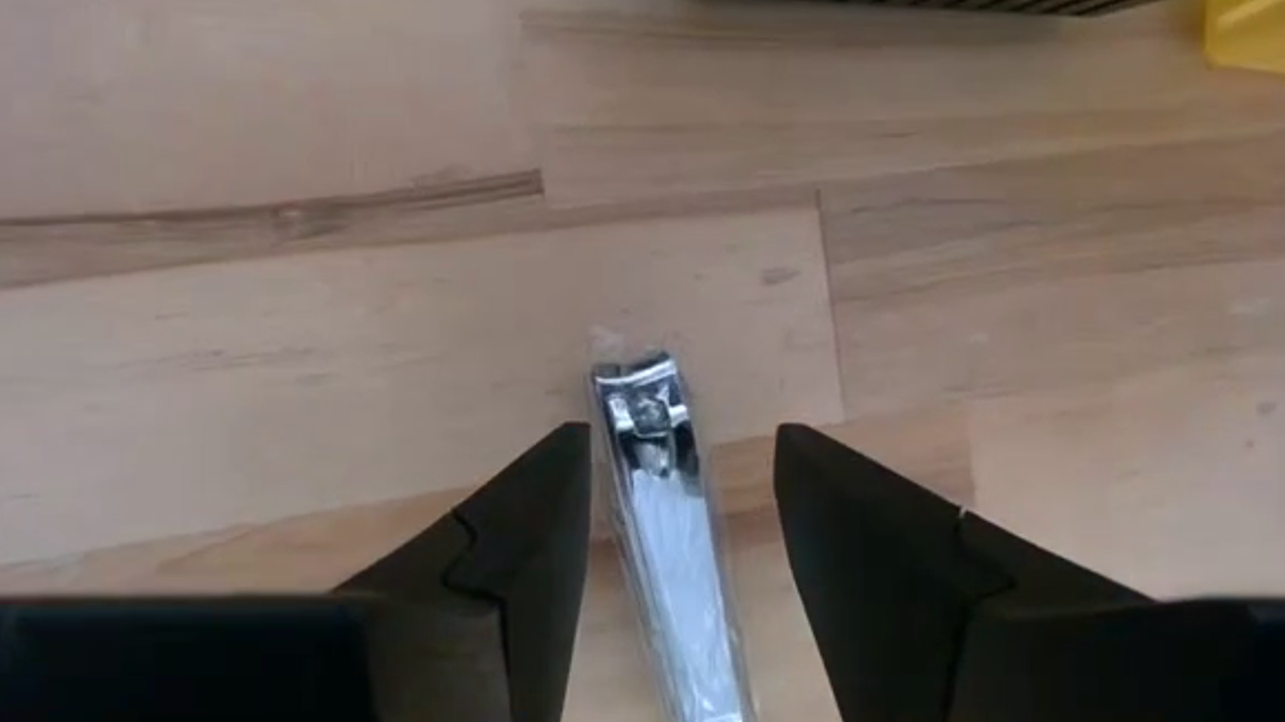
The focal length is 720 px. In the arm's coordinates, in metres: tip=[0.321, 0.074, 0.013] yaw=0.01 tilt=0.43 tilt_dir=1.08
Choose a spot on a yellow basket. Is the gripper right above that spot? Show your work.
Yellow basket: at (1268, 7)
Spot straight below the gripper: (660, 448)
Offset right in the picture: about 0.129 m
Offset up in the picture: about 0.088 m
Picture right, in the arm's axes = (cos(yaw), sin(yaw)) = (cos(0.01), sin(0.01)) = (1.000, 0.010)
Picture up, in the arm's axes = (-sin(yaw), cos(yaw)) = (-0.010, 1.000)
Move = offset right * picture right + offset up * picture up = 0.129 * (1.000, 0.010) + 0.088 * (-0.010, 1.000) = (0.128, 0.089) m
Goal = tip + move = (0.321, 0.074) + (0.128, 0.089) = (0.449, 0.163) m
Distance to move = sqrt(0.128^2 + 0.089^2) = 0.156 m
Lined up (within 0.02 m)? 0.156 >= 0.02, so no
